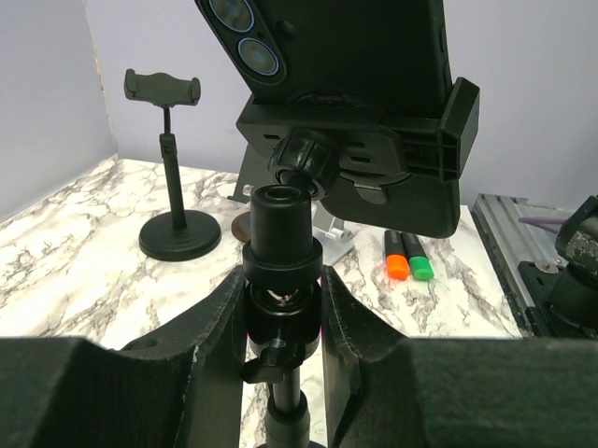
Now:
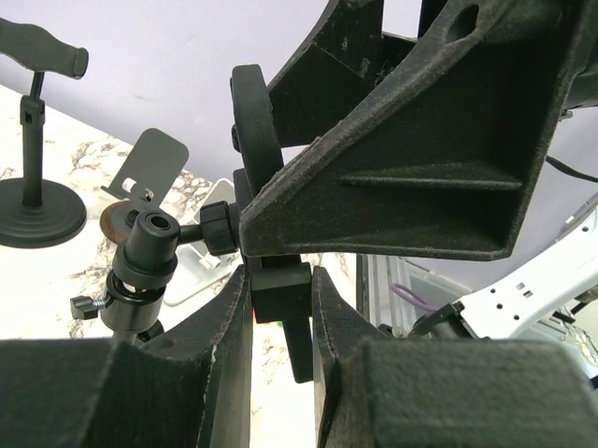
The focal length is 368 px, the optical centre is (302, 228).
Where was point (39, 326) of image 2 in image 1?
hidden
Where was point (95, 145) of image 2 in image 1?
[209, 180]
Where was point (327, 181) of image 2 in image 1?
moved
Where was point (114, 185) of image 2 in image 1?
[236, 194]
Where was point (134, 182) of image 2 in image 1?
[251, 186]
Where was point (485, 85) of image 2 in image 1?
out of view
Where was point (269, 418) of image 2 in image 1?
hidden
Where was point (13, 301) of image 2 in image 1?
[189, 298]
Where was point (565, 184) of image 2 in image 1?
out of view
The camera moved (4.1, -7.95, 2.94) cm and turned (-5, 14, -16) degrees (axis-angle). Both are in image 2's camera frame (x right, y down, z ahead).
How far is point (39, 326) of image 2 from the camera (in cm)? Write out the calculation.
Match in image 1: hidden, so can't triangulate
Depth by eye ≈ 35.1 cm
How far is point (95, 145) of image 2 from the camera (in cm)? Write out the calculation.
Match in image 1: (209, 180)
Lens distortion: small
Without the rotation = (209, 180) rotated by (5, -14, 16) degrees = (128, 101)
Disparity in y = 101 − 145 = -44 px
Pixels from centre = 101 − 228 = -127 px
Depth = (focal length × move down − pixels from centre × move ahead) ÷ disparity = (368 × (-7.95) − (-127) × 2.94) ÷ (-44) = (-2925.6 − (-373.38)) ÷ (-44) = -2552.22 ÷ (-44) = 58.0 cm
